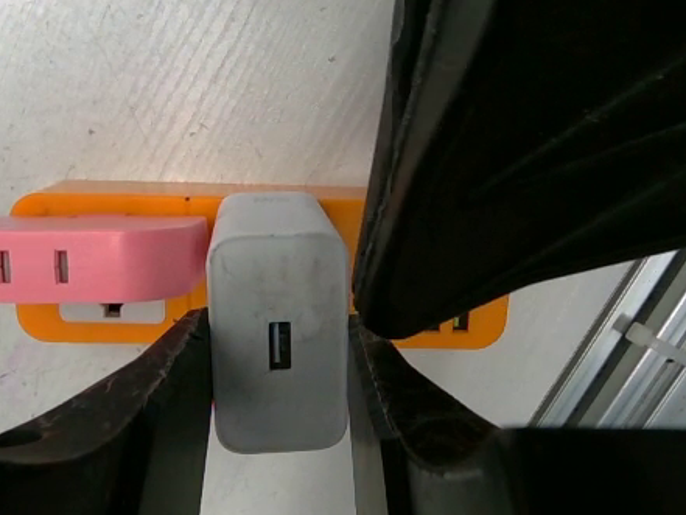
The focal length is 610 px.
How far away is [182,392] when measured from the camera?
10.3cm

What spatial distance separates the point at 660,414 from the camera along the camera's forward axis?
0.839 feet

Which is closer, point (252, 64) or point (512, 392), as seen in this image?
point (252, 64)

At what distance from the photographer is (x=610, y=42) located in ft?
0.243

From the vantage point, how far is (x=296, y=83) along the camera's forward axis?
0.210 metres

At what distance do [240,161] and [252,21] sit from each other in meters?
0.047

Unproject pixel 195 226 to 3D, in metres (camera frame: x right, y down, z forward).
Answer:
(-0.037, -0.008, 0.150)

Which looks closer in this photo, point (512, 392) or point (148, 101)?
point (148, 101)

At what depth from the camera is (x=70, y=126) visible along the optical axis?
0.678 feet

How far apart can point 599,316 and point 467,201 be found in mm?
172

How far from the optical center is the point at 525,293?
0.773ft

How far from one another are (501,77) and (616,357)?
0.208 m

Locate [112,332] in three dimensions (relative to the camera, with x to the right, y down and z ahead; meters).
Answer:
(-0.077, 0.025, 0.200)

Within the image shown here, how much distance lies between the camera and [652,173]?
0.302 feet

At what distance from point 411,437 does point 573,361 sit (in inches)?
7.53

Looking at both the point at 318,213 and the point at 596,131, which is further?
the point at 318,213

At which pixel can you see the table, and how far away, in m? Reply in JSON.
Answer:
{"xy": [55, 8], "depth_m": 0.198}

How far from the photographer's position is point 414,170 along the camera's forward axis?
0.290ft
